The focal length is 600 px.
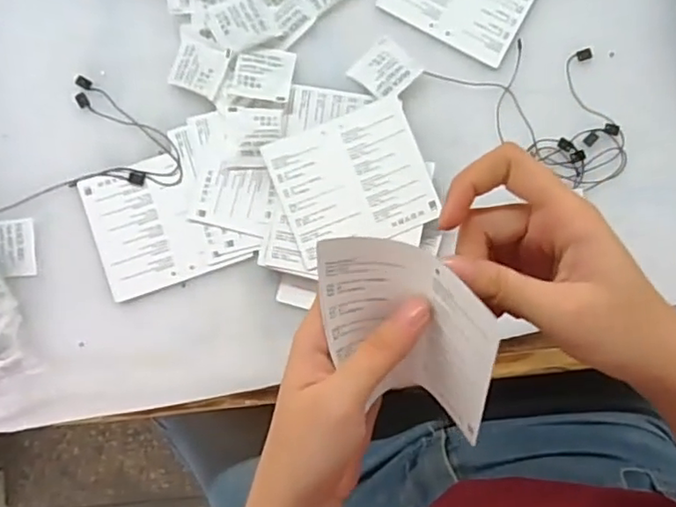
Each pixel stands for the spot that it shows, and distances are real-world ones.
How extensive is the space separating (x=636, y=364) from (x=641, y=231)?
0.19m

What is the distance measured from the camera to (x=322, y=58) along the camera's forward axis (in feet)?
1.46

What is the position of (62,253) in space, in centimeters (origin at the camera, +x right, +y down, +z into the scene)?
(-18.8, 0.3, 45.7)

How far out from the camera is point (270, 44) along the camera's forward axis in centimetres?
44.9

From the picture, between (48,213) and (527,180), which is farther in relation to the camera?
(48,213)

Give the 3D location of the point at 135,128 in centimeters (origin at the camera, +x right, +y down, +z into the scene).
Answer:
(-13.9, -8.7, 46.1)

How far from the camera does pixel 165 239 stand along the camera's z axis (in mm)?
446

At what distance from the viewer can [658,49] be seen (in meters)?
0.41

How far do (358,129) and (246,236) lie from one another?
0.11 m

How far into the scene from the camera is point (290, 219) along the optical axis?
418 mm

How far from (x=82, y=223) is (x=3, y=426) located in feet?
0.49

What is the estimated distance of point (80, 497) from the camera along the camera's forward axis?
1.24 meters

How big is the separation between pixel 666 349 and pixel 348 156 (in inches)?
9.74

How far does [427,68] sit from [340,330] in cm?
23.5

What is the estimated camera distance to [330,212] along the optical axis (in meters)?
0.42

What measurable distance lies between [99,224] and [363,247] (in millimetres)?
257

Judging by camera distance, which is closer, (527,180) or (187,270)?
(527,180)

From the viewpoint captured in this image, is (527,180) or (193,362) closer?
(527,180)

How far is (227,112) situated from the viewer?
1.451ft

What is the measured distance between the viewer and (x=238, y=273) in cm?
43.5

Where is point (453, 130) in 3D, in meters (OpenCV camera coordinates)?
(0.085, -0.086, 0.422)
